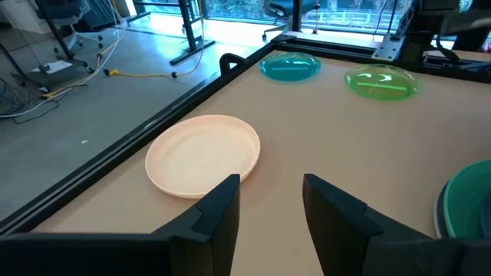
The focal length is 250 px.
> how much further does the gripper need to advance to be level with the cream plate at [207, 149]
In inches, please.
Approximately 11.9 inches.
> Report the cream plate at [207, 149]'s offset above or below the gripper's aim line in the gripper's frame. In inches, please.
Down by 4.1 inches.
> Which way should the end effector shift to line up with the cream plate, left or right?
Left.
